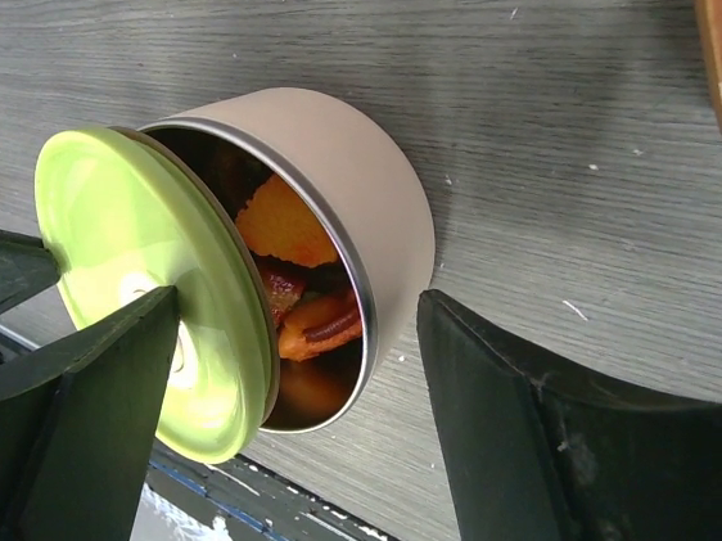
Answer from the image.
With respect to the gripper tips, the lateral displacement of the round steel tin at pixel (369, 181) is 2 cm right.
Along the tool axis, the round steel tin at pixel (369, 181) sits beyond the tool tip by 3 cm.
